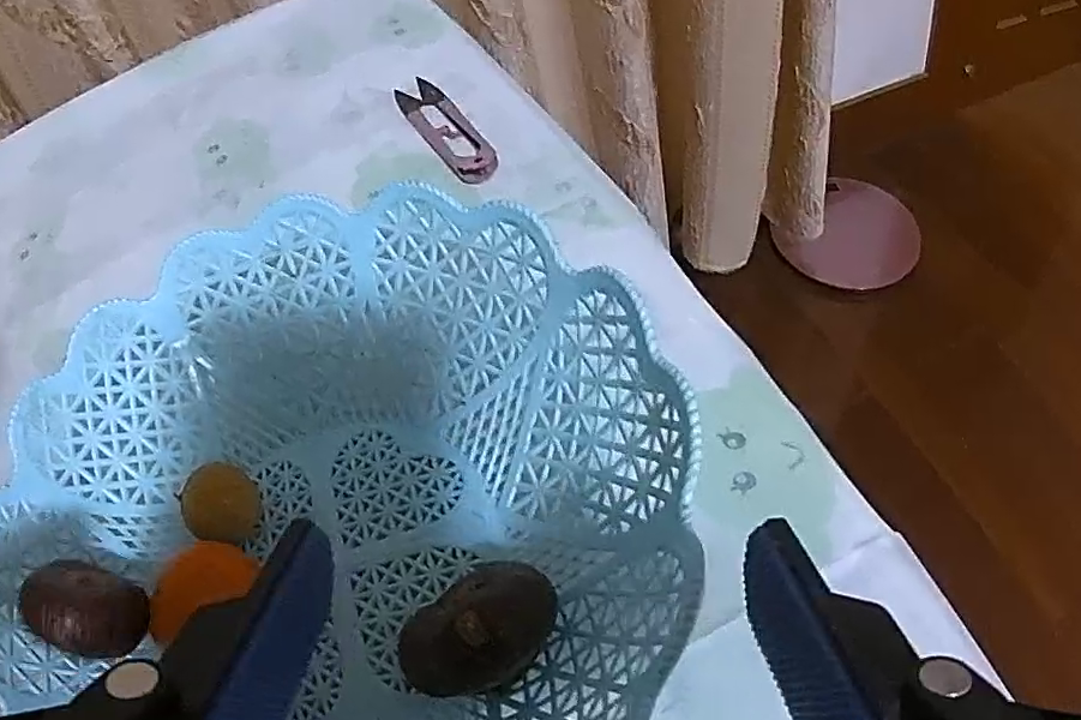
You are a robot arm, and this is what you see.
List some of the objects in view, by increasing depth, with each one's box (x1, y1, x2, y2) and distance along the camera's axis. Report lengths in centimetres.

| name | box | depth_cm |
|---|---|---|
| small brown fruit | [398, 562, 558, 696] | 16.1 |
| small brown fruit | [19, 559, 149, 658] | 16.5 |
| orange fruit | [149, 541, 259, 646] | 17.8 |
| small brown fruit | [180, 462, 262, 546] | 20.7 |
| pink round base | [774, 178, 921, 292] | 117.2 |

